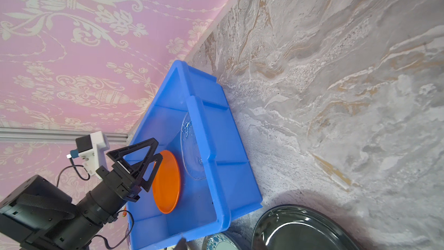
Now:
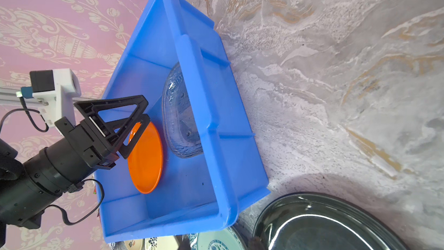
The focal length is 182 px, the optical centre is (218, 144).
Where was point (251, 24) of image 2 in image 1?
[243, 78]
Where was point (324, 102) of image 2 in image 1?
[296, 134]
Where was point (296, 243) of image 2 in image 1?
[284, 248]
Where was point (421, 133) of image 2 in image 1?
[360, 156]
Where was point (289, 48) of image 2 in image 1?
[269, 95]
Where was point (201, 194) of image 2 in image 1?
[210, 210]
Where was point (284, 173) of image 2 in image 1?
[272, 191]
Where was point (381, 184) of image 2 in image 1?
[339, 196]
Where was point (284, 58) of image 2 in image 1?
[266, 103]
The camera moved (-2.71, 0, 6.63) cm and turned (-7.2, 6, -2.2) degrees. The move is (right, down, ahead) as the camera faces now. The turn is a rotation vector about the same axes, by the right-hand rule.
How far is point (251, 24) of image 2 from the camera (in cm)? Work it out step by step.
Match in image 1: (243, 78)
Lens distortion: small, but non-square pixels can throw off triangulation
Depth by eye ≈ 23.1 cm
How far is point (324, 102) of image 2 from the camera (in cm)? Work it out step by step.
Match in image 1: (296, 134)
Lens distortion: small
With the camera's turn undone = (296, 134) rotated by (7.2, -6, 2.2) degrees = (276, 114)
Shift in x = 276 - 324 = -48 px
Pixels from centre = 276 - 218 = 58 px
Depth = (focal length * move right - pixels from centre * move ahead) / shift = (182 * (-2.71) - 58 * 6.63) / (-48) = (-493.22 - 384.54) / (-48) = -877.76 / (-48) = 18.3 cm
